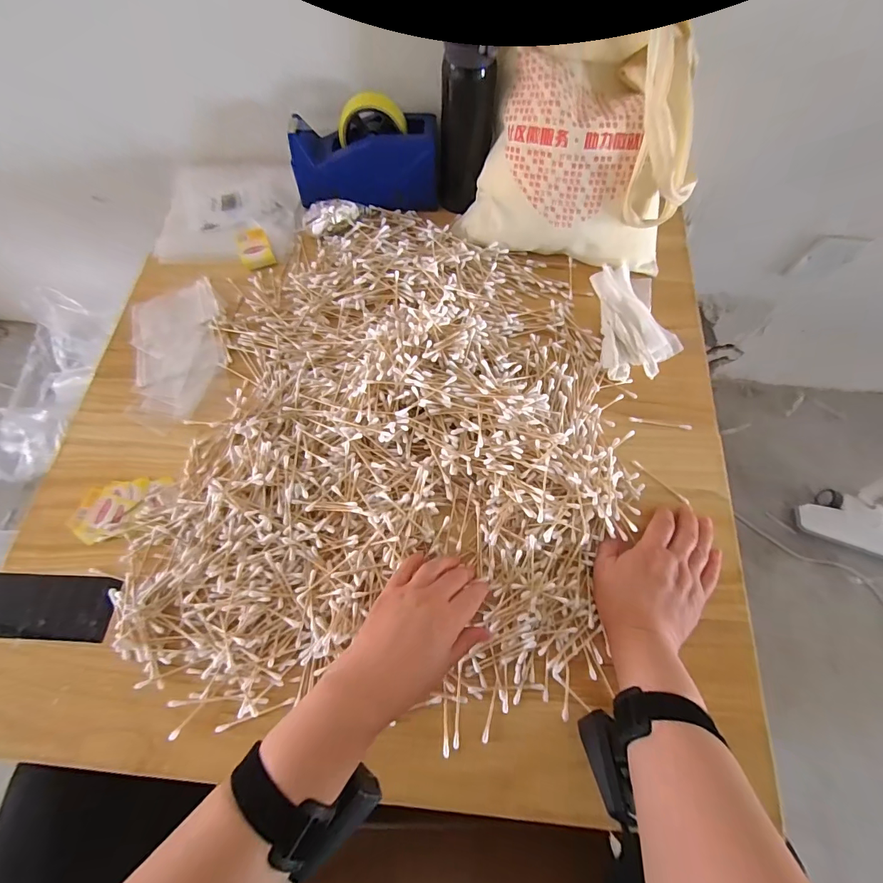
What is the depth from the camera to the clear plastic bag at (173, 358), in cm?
51.1
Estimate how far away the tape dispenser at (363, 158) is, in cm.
55.0
